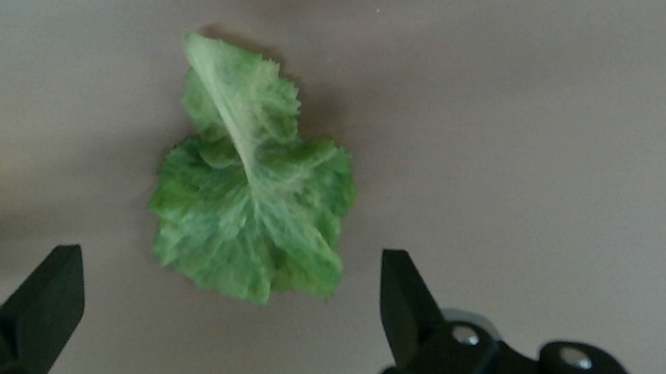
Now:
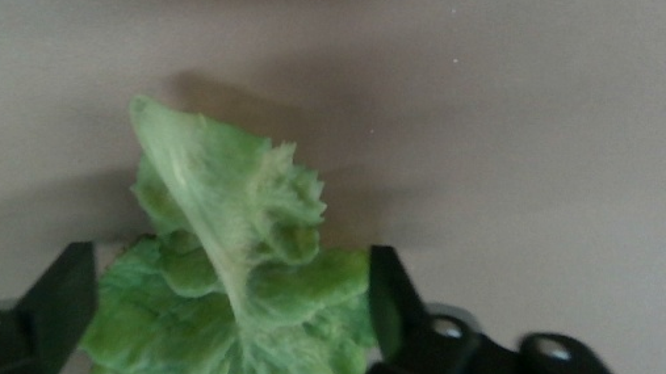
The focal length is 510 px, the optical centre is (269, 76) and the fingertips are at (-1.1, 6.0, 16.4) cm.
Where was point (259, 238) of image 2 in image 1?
[259, 124]
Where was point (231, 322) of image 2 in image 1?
[245, 185]
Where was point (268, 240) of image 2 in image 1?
[265, 125]
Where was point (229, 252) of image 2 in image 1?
[241, 130]
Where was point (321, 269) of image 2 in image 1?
[302, 150]
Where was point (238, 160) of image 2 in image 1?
[243, 67]
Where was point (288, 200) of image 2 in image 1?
[276, 98]
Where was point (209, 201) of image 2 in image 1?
[228, 94]
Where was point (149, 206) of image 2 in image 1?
[192, 110]
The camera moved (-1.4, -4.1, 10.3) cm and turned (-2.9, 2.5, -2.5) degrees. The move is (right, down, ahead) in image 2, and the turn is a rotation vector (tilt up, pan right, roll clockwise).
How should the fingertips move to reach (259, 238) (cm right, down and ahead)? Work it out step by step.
Match in image 1: (259, 124)
Lens distortion: small
With the camera's turn undone = (259, 124) rotated by (2.9, -2.5, 2.5) degrees = (235, 97)
Disparity in y = 97 - 238 = -141 px
Pixels from centre = 97 - 76 = 21 px
Depth = (focal length * move down - pixels from centre * move ahead) / disparity = (510 * (-4.1) - 21 * 10.3) / (-141) = (-2091 - 216.3) / (-141) = -2307.3 / (-141) = 16.4 cm
Right of the camera = (x - centre x) * depth / focal length = (259 - 269) * 16.4 / 510 = -0.3 cm
Down from the camera = (y - centre y) * depth / focal length = (238 - 76) * 16.4 / 510 = 5.2 cm
From the fingertips = (right, down, depth) - fingertips = (-0.3, 5.2, 16.4) - (-1.1, 6.0, 16.4) = (0.8, -0.8, 0.0) cm
Between the fingers? yes
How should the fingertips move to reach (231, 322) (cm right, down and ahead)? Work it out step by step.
Match in image 1: (245, 185)
Lens distortion: small
With the camera's turn undone = (245, 185) rotated by (2.9, -2.5, 2.5) degrees = (219, 157)
Disparity in y = 157 - 322 = -165 px
Pixels from centre = 157 - 76 = 81 px
Depth = (focal length * move down - pixels from centre * move ahead) / disparity = (510 * (-4.1) - 81 * 10.3) / (-165) = (-2091 - 834.3) / (-165) = -2925.3 / (-165) = 17.7 cm
Right of the camera = (x - centre x) * depth / focal length = (231 - 269) * 17.7 / 510 = -1.3 cm
Down from the camera = (y - centre y) * depth / focal length = (322 - 76) * 17.7 / 510 = 8.5 cm
From the fingertips = (right, down, depth) - fingertips = (-1.3, 8.5, 17.7) - (-1.1, 6.0, 16.4) = (-0.2, 2.5, 1.3) cm
Between the fingers? no
